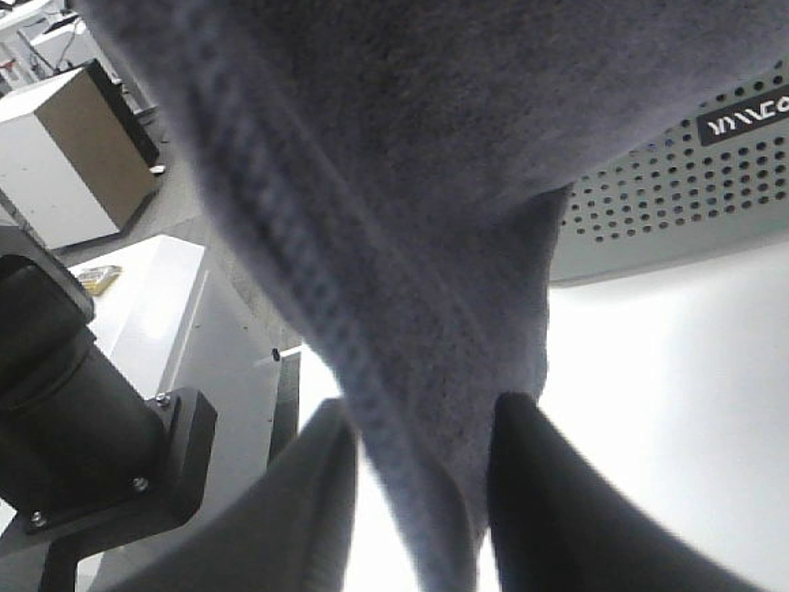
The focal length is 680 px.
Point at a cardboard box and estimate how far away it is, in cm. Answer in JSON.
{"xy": [68, 154], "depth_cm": 241.2}
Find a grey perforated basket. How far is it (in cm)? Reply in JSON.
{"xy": [723, 195], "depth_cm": 42.5}
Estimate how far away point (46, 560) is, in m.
0.379
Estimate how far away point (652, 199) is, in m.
0.428
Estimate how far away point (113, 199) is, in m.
2.594
